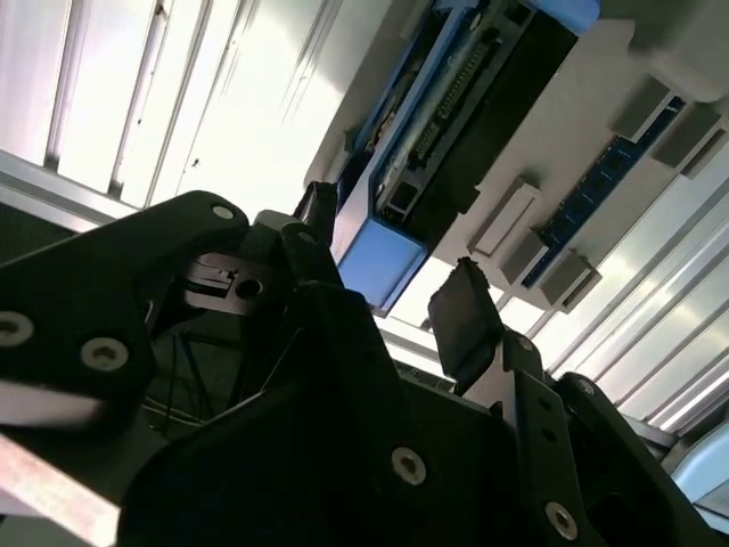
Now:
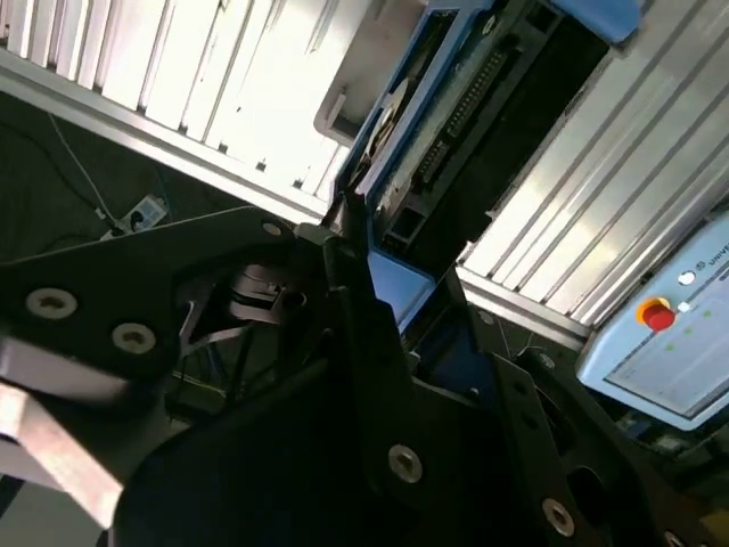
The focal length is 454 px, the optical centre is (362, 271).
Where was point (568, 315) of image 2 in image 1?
[645, 421]
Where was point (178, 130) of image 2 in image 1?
[108, 193]
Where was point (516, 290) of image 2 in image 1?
hidden
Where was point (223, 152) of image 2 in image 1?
hidden
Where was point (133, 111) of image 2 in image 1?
[39, 166]
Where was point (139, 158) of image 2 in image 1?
hidden
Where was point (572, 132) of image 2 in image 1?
[681, 194]
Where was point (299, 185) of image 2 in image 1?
hidden
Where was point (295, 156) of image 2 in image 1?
hidden
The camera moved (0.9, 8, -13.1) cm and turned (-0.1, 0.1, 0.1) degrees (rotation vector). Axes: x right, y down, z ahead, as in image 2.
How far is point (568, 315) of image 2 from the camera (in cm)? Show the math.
Same point in image 1: (645, 421)
Lens distortion: small
With the camera's turn undone = (645, 421) rotated by (0.1, -0.1, -0.1) degrees = (644, 419)
Parallax in y = 419 - 315 = 104 px
Pixels from centre = 419 - 271 = 148 px
Depth = (focal length * move down - pixels from centre * move ahead) / parallax = (454 * 8 - 148 * (-13.1)) / 104 = (3632 - (-1938.8)) / 104 = 5570.8 / 104 = 53.6 cm
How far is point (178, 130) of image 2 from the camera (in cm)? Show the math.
Same point in image 1: (108, 193)
Lens distortion: small
With the camera's turn undone = (108, 193) rotated by (0.1, -0.1, -0.1) degrees = (107, 193)
Parallax in x = 107 - 178 = -71 px
Pixels from centre = 107 - 362 = -255 px
Depth = (focal length * move right - pixels from centre * move ahead) / parallax = (454 * 0.9 - (-255) * (-13.1)) / (-71) = (408.6 - 3340.5) / (-71) = -2931.9 / (-71) = 41.3 cm
